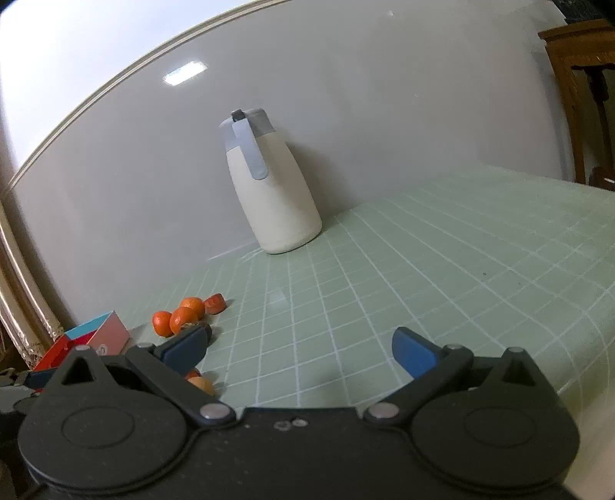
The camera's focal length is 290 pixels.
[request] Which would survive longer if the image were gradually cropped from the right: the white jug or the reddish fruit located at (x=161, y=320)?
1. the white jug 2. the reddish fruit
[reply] 2. the reddish fruit
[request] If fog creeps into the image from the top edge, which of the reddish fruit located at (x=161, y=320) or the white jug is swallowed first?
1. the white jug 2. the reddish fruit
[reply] 1. the white jug
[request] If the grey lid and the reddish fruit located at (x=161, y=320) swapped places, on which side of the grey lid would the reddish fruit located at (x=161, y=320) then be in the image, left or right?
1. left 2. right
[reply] 2. right
